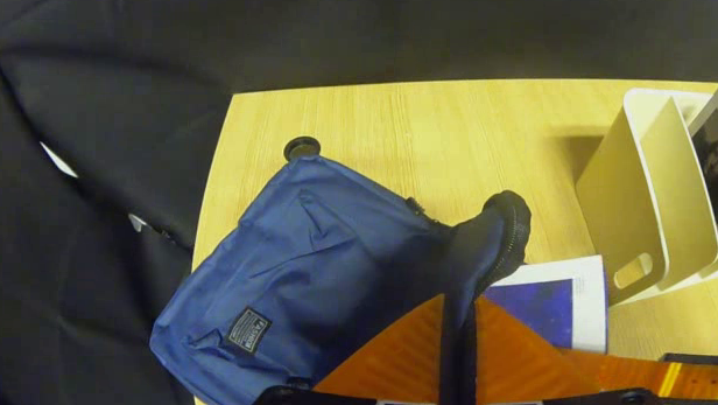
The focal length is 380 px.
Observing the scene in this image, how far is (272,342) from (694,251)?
48.3cm

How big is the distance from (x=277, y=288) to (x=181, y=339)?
0.398 feet

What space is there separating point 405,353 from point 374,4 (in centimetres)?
47.6

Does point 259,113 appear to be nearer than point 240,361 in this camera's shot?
No

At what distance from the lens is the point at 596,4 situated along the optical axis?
0.384 m

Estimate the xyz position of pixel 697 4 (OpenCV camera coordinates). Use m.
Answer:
(0.530, -0.353, 0.328)

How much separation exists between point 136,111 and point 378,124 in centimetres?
44.7

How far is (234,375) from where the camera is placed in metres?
0.308

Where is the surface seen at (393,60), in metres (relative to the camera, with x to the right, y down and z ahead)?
(0.047, -0.253, 0.548)

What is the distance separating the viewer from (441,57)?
536 mm

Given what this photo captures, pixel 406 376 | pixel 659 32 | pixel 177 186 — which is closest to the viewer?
pixel 406 376

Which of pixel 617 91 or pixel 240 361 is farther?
pixel 617 91

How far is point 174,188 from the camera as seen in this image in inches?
29.72

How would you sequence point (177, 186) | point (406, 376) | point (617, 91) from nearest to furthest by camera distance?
point (406, 376)
point (617, 91)
point (177, 186)

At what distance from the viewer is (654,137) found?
14.83 inches

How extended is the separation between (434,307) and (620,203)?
37.3 centimetres

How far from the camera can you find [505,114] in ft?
1.856

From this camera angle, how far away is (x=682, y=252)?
0.335 m

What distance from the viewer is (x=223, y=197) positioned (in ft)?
1.784

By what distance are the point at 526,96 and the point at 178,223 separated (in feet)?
2.677

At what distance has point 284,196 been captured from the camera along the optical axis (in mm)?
395

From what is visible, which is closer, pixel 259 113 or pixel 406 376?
pixel 406 376

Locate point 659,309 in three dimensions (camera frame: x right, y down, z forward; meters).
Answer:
(0.393, 0.192, 0.374)
